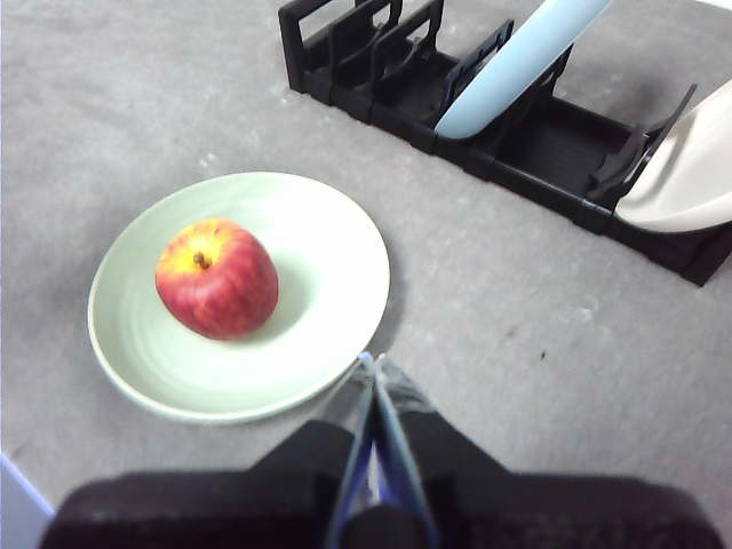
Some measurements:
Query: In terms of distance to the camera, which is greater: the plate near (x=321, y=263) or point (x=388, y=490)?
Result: The plate near (x=321, y=263), by depth.
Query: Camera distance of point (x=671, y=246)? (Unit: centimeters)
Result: Its depth is about 37.1 cm.
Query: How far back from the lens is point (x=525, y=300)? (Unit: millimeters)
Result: The camera is 368 mm from point (x=525, y=300).
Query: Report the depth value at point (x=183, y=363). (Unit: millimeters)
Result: Somewhere near 334 mm.
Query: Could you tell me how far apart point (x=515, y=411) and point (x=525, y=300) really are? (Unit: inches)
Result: It's about 3.3 in.
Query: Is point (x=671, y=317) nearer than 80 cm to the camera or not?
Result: Yep.
